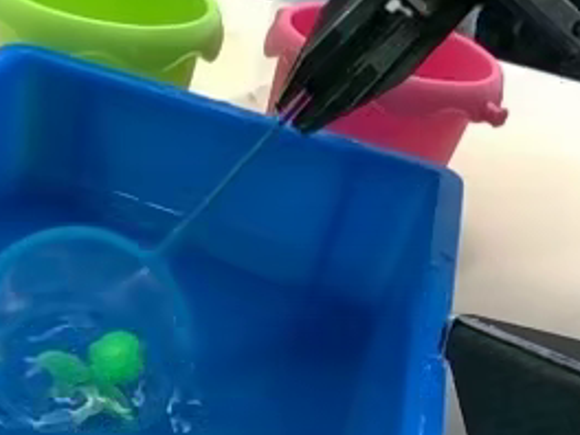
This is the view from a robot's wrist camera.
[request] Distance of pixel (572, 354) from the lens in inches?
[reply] 3.2 inches
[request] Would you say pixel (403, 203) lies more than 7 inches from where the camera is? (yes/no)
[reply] Yes
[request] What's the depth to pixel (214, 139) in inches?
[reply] 14.0 inches
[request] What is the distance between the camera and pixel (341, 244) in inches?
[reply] 14.0 inches
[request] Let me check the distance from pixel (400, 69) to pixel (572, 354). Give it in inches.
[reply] 10.0 inches
